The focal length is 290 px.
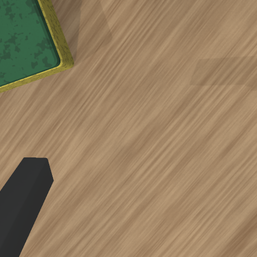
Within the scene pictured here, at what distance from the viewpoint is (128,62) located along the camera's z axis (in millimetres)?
158

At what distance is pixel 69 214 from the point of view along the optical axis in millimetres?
179

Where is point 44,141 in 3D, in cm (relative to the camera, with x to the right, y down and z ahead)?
(-4.8, 0.8, 17.3)

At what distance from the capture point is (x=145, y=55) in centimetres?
15.6

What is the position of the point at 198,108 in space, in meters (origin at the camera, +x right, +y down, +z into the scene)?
(0.039, -0.011, 0.157)

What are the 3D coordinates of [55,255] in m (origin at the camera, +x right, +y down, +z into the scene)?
(-0.045, 0.078, 0.186)

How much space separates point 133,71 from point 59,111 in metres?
0.048

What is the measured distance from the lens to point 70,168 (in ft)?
0.571

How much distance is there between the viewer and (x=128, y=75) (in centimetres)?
16.0

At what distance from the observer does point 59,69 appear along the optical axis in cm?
15.5

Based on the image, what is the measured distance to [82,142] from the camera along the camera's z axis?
17.0 centimetres

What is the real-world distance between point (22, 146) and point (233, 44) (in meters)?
0.132

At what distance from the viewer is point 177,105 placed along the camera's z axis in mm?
158

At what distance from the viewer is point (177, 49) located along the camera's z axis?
0.502ft

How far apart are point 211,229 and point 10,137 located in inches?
5.11

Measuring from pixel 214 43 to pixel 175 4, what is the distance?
0.095 ft
